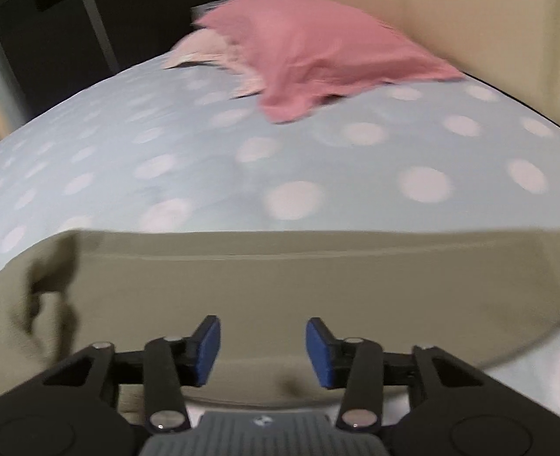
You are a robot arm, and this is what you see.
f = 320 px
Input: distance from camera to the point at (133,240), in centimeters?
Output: Around 38.3cm.
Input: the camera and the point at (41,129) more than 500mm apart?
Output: yes
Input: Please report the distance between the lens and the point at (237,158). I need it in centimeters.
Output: The point at (237,158) sits about 51.7cm away.
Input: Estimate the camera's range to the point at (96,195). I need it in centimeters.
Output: 52.0cm.
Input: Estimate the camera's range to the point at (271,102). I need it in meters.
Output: It's about 0.608m away.
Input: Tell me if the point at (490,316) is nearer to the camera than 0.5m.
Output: yes
